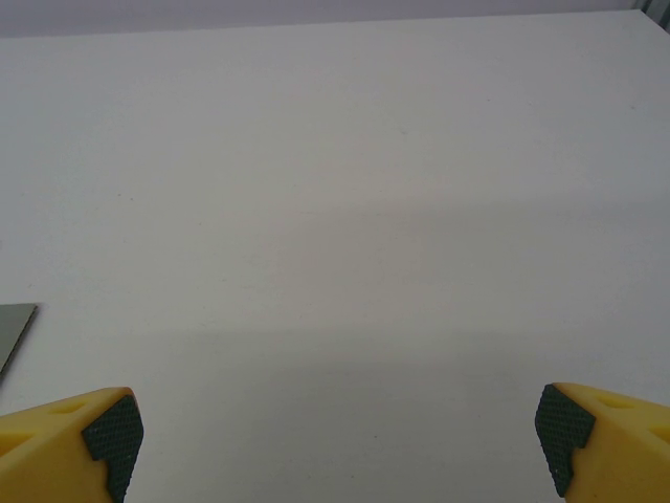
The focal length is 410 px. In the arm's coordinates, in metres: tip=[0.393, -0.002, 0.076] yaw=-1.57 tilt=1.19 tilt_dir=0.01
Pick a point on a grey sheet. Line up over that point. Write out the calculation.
Grey sheet: at (14, 326)
Where the gripper would land: (348, 472)
Gap right in the picture ≈ -0.146 m
Gap up in the picture ≈ 0.059 m
Picture right, in the arm's axes = (cos(yaw), sin(yaw)) = (cos(-1.57), sin(-1.57)) = (0.001, -1.000)
Picture up, in the arm's axes = (-sin(yaw), cos(yaw)) = (1.000, 0.001)
Move = gap right × picture right + gap up × picture up = -0.146 × (0.001, -1.000) + 0.059 × (1.000, 0.001) = (0.059, 0.146) m
Goal = tip + move = (0.393, -0.002) + (0.059, 0.146) = (0.452, 0.144) m
Distance to move = √(0.059² + 0.146²) = 0.157 m
Lined up before moving (within 0.02 m)? 0.157 ≥ 0.02, so no
